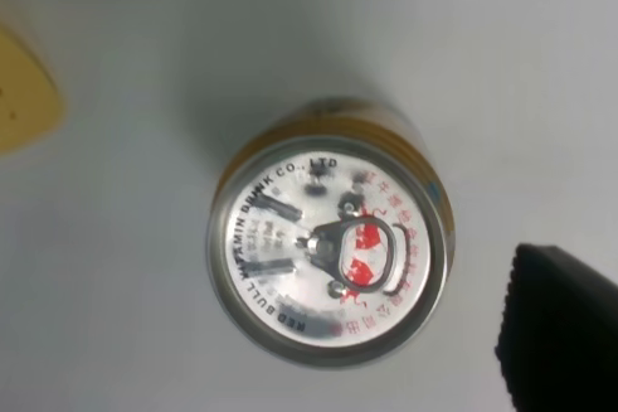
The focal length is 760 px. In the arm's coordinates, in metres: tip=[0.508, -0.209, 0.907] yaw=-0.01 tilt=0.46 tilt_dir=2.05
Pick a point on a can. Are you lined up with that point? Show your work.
Can: at (331, 229)
Going straight down, the gripper lands at: (287, 234)
Error right in the image: about 0.011 m
Error up in the image: about 0.002 m
Image right, in the arm's axes = (cos(yaw), sin(yaw)) = (cos(-0.01), sin(-0.01)) = (1.000, -0.010)
Image up, in the arm's axes = (-sin(yaw), cos(yaw)) = (0.010, 1.000)
Move = error right * image right + error up * image up = 0.011 * (1.000, -0.010) + 0.002 * (0.010, 1.000) = (0.011, 0.002) m
Goal = tip + move = (0.508, -0.209) + (0.011, 0.002) = (0.519, -0.207) m
Distance to move = sqrt(0.011^2 + 0.002^2) = 0.011 m
Lined up (within 0.02 m)? 0.011 < 0.02, so yes
